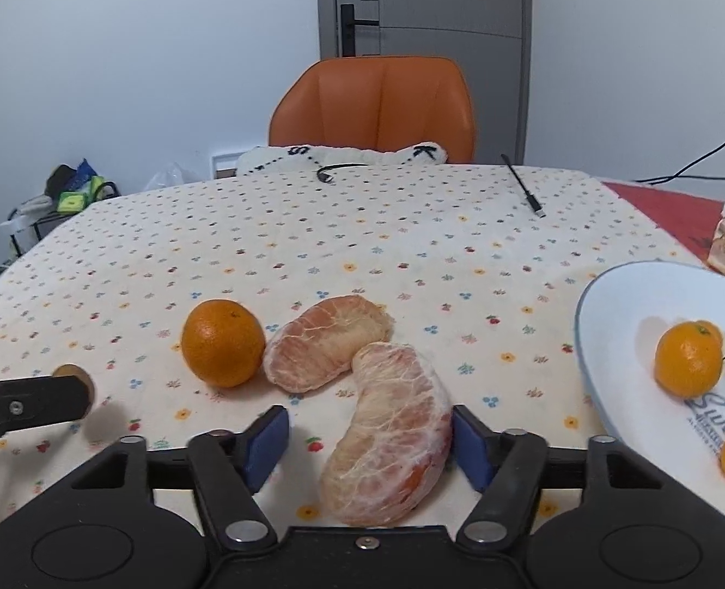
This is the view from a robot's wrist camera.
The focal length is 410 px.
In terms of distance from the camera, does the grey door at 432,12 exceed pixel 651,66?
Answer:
yes
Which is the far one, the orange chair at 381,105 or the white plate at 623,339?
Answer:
Probably the orange chair.
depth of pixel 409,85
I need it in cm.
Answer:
About 82.3 centimeters.
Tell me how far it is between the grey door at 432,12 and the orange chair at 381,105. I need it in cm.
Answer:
They're about 88.4 centimeters apart.
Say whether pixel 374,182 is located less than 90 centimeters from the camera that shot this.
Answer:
yes
